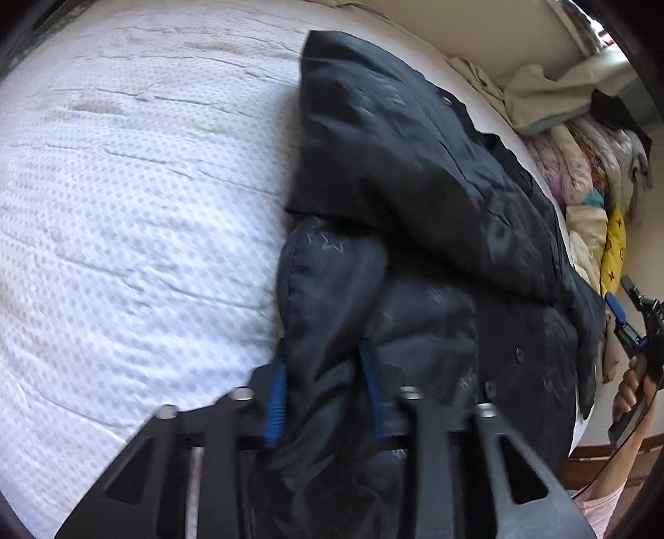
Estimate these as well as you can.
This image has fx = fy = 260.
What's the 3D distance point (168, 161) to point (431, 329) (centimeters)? The distance is about 19 cm.
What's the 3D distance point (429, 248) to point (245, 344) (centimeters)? The distance is about 11 cm.
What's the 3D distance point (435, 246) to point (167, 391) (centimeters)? The distance is about 16 cm.
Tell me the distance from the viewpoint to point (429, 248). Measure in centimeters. About 14 cm from the camera.
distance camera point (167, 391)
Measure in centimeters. I'd estimate 9 cm.
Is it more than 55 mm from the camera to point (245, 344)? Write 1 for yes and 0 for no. 1
